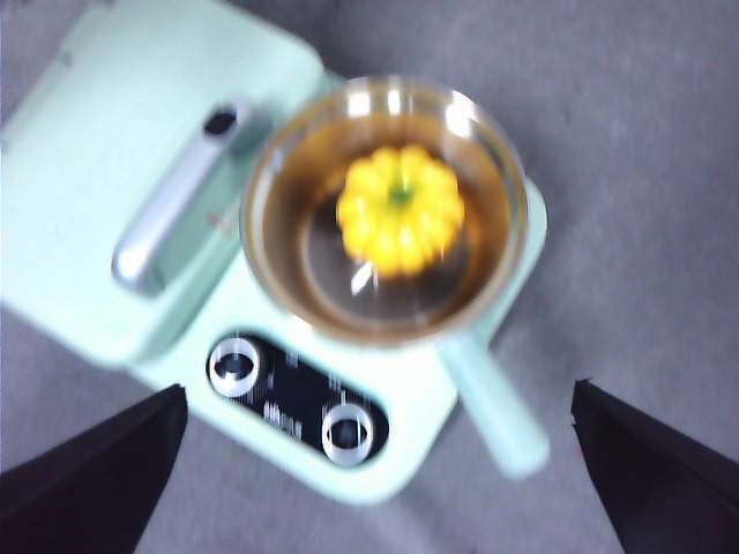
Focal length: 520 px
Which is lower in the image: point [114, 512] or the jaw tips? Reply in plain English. In the image, point [114, 512] appears lower than the jaw tips.
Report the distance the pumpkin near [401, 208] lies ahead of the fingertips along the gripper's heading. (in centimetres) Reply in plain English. Along the tool axis, the pumpkin near [401, 208] sits beyond the tool tip by 20.1 cm.
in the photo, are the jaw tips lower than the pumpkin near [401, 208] Yes.
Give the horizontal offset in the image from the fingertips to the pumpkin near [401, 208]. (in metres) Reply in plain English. Lining my fingers up with the pumpkin near [401, 208] takes a sideways move of 0.013 m right.
